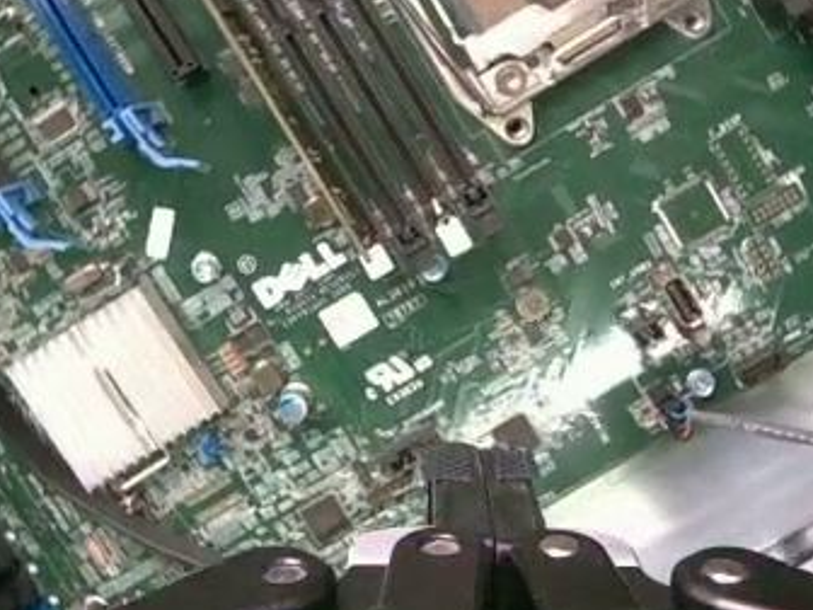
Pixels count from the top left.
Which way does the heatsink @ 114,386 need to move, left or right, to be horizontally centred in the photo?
right

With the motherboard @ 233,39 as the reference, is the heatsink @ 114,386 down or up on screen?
down

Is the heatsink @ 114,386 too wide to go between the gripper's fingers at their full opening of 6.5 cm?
no

